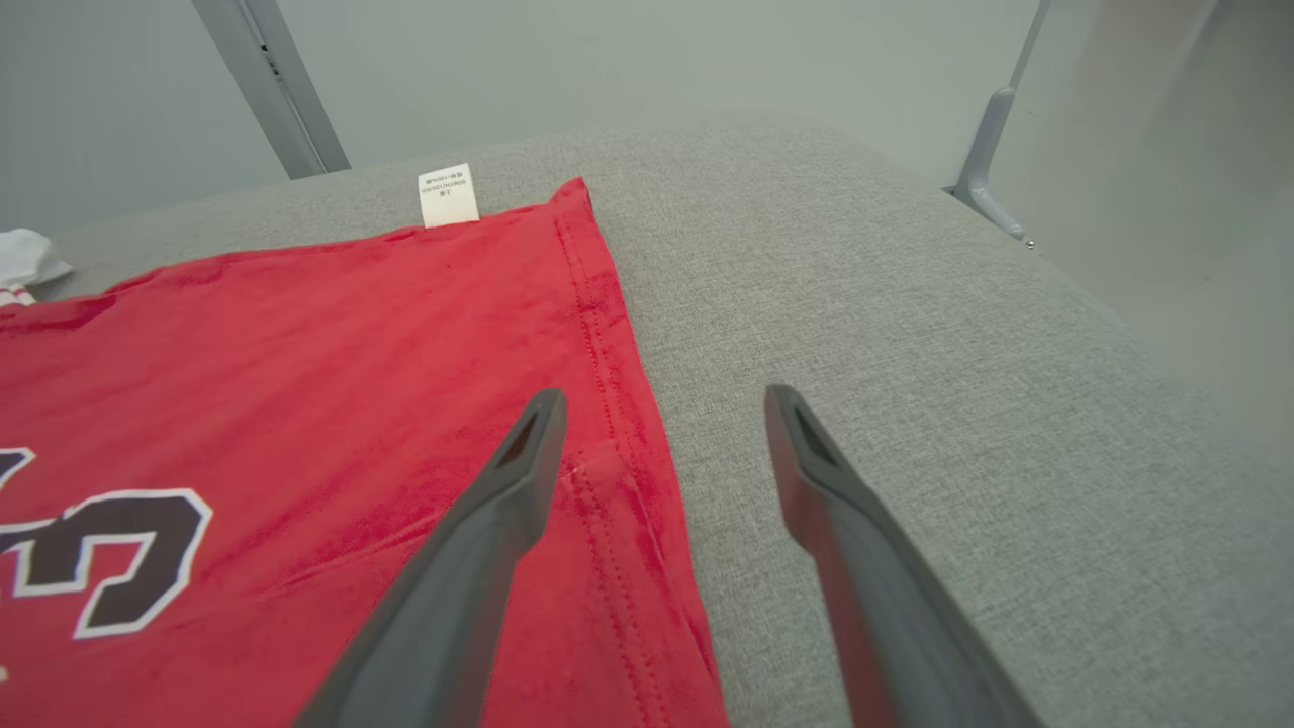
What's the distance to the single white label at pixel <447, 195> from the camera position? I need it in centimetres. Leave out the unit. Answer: 24.6
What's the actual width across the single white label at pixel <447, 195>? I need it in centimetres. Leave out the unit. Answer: 2.7
